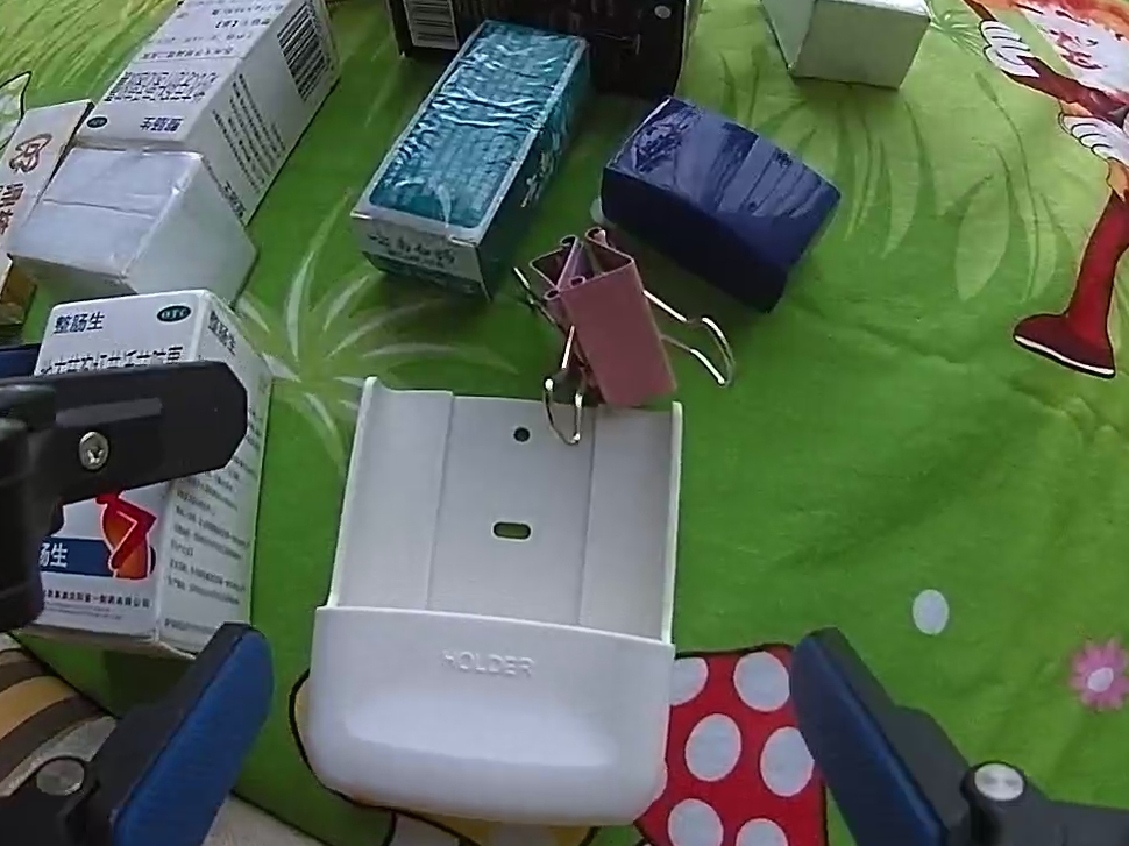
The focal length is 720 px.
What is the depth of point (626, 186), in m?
0.154
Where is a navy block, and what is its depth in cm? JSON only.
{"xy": [721, 198], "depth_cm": 14.6}
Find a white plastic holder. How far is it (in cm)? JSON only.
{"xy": [511, 594], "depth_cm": 14.1}
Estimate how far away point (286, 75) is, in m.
0.170
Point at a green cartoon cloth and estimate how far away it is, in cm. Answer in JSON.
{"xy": [930, 407], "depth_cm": 15.2}
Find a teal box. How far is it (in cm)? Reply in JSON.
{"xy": [476, 163], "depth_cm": 14.7}
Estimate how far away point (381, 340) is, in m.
0.163
